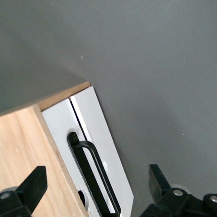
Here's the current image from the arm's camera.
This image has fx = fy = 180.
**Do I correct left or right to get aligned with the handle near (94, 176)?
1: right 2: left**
2

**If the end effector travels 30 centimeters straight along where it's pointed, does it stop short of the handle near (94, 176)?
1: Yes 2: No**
2

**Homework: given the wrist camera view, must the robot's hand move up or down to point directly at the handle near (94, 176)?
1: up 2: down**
2

